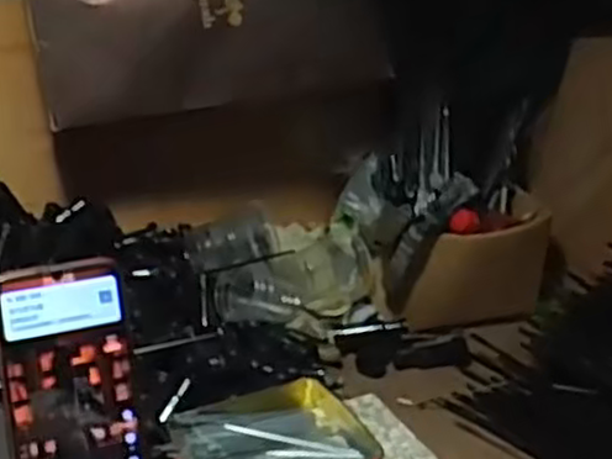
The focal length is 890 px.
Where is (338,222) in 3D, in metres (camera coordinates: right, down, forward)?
(0.032, -0.007, 0.874)

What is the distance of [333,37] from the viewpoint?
755 millimetres

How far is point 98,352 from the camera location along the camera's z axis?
54.0 cm

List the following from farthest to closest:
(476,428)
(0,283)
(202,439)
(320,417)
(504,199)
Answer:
(504,199) → (476,428) → (320,417) → (202,439) → (0,283)

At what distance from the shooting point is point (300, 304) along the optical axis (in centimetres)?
79.5

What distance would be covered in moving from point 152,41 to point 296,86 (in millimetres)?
127

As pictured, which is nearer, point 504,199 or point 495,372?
point 495,372

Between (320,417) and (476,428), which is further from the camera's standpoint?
(476,428)

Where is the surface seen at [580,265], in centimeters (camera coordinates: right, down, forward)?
(28.8, 3.8, 93.6)

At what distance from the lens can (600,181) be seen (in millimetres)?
903

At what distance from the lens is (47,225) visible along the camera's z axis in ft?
2.472

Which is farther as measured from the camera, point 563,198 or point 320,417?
point 563,198

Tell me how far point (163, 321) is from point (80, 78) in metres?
0.211

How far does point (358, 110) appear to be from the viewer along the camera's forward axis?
2.849ft

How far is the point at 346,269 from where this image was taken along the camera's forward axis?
2.879ft

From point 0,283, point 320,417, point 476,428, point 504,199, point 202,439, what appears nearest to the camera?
point 0,283

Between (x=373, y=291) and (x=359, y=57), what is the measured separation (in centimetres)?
22.3

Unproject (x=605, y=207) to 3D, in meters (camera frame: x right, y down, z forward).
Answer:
(0.303, -0.022, 0.901)

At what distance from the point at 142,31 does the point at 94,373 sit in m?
0.274

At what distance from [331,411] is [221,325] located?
156 mm

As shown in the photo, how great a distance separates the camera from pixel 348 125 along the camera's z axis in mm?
878

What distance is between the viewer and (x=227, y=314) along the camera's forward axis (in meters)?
0.769

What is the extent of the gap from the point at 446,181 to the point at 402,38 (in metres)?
0.136
